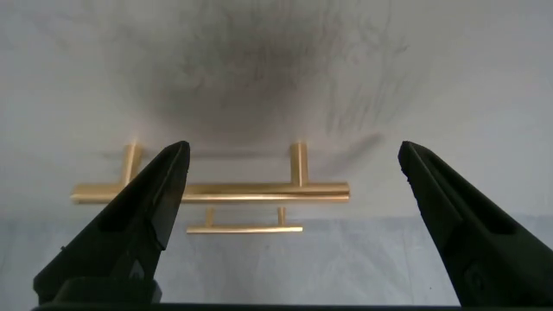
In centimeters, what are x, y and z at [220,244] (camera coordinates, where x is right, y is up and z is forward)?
(-10.4, -17.2, 54.4)

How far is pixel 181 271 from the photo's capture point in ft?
1.733

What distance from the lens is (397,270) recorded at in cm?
53.3

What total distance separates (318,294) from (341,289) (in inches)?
1.74

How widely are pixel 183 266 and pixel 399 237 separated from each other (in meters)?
0.422

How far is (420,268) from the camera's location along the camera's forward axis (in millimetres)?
535

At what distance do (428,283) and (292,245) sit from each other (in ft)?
0.867

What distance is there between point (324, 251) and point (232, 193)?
420 millimetres

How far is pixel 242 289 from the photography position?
520mm

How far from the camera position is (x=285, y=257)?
0.539 m

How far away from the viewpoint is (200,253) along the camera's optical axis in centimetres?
53.8

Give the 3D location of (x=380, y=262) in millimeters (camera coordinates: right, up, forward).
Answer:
(204, -206, 538)

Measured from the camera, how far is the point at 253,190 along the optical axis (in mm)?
174

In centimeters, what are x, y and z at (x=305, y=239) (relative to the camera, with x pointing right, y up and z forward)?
(6.0, -16.5, 54.8)

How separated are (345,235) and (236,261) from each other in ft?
0.710

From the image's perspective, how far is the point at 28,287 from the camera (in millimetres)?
513

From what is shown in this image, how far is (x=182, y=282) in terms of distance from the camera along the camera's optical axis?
523 millimetres

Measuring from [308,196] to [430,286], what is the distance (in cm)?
49.6
